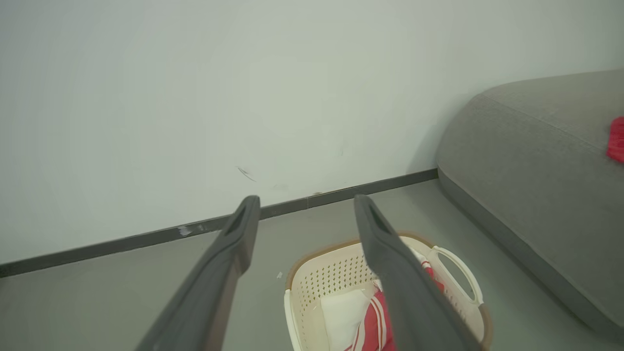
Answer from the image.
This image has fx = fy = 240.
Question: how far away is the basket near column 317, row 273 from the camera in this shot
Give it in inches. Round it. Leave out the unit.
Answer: 18

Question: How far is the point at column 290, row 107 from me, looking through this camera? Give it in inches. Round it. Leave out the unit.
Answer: 21

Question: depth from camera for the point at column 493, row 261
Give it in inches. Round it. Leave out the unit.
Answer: 23

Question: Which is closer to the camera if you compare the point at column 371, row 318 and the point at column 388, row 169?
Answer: point at column 371, row 318

